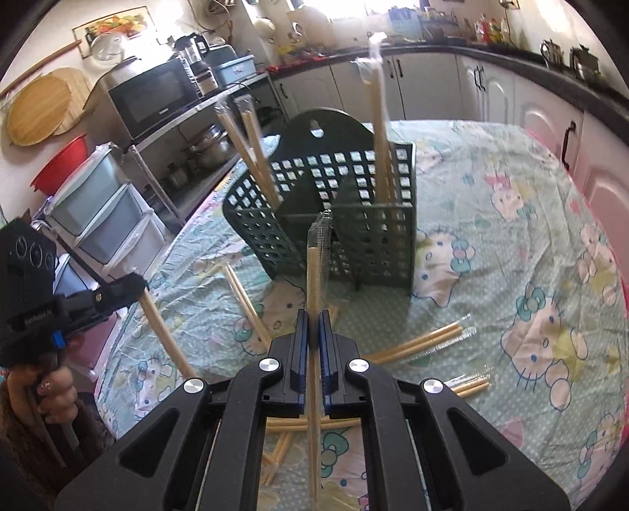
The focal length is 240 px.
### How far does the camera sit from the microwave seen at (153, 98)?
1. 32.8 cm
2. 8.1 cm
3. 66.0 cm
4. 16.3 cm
3

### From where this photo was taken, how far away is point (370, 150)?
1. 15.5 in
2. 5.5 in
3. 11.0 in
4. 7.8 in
4

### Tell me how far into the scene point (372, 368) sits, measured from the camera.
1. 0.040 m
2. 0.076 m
2

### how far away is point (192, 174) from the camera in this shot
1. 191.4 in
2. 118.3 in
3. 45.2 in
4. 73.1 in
3

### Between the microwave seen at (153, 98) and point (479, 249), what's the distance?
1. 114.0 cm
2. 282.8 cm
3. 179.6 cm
1

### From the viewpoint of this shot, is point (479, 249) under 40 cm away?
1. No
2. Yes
2

